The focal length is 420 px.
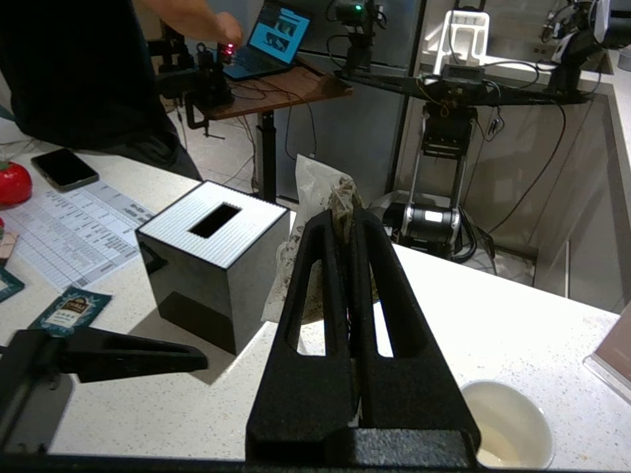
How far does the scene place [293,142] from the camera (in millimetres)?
1895

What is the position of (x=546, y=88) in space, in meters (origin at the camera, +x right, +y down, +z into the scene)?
(0.731, -0.471, 1.336)

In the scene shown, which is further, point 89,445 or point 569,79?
point 569,79

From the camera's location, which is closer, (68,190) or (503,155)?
(68,190)

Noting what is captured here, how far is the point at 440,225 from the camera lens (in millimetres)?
1359

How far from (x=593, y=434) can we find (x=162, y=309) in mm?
541

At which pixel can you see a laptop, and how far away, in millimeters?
(279, 29), 1572 millimeters

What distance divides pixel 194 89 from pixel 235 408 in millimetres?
1039

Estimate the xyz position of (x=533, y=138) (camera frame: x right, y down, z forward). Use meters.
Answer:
(0.777, -0.351, 1.507)

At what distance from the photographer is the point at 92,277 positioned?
633mm

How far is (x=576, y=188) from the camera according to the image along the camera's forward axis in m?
1.477

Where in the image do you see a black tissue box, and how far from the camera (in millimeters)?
(211, 263), 445 millimeters

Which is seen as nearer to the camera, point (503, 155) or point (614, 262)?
point (614, 262)

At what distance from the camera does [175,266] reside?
481mm

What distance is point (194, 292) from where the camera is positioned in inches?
19.37

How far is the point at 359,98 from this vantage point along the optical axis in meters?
1.653

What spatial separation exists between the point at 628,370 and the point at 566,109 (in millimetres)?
1176

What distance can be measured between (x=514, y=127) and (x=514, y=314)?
113.0cm

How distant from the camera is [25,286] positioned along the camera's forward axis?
24.11 inches

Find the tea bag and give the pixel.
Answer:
[317,190]
